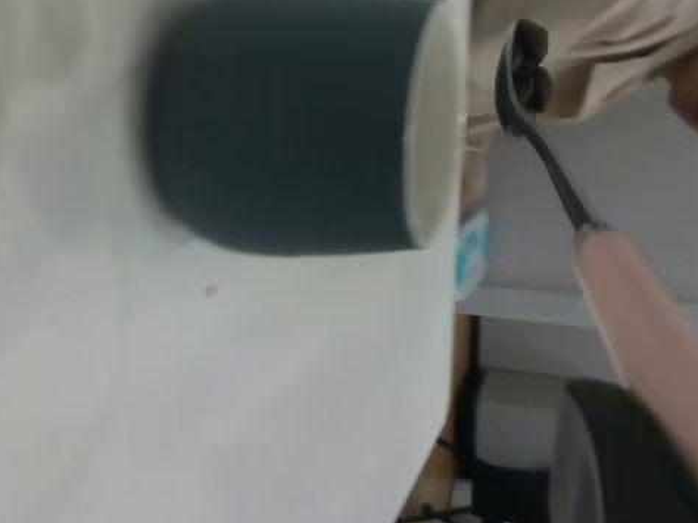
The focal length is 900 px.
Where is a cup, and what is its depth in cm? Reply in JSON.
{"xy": [286, 115], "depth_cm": 26.3}
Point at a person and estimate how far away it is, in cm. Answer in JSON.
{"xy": [610, 11], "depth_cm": 105.0}
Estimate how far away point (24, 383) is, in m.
0.251
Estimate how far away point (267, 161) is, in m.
0.268
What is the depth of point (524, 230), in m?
1.613
